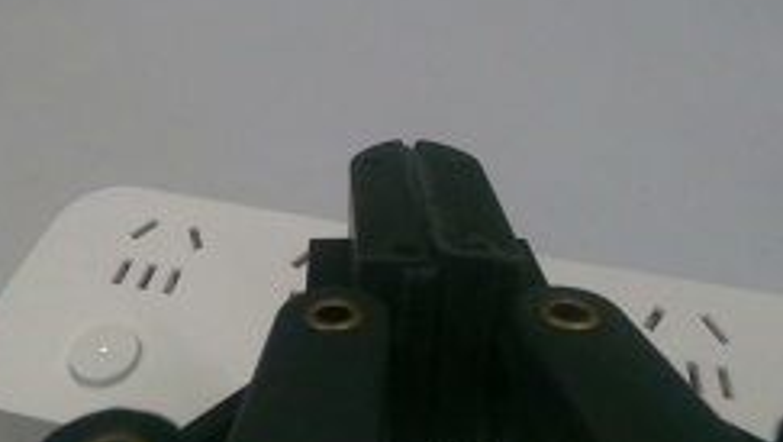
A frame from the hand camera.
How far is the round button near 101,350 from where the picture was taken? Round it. about 6 inches
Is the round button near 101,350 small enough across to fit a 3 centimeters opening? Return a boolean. true
